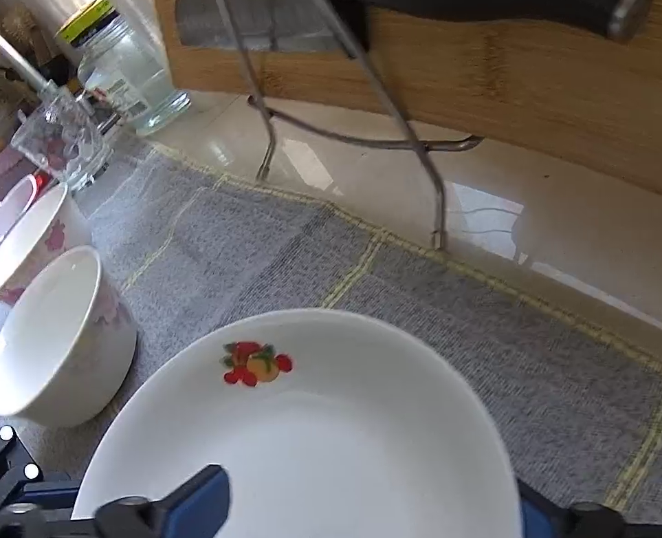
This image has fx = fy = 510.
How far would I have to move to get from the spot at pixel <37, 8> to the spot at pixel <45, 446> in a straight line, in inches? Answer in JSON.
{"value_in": 35.8}

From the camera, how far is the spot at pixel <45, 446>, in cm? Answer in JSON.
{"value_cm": 25.5}

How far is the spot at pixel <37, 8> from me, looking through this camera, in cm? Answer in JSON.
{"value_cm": 78.5}

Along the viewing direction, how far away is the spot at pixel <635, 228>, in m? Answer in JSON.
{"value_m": 0.182}

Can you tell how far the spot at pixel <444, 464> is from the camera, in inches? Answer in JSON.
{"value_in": 4.9}

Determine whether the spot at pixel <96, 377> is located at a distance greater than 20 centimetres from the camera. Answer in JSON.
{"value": true}

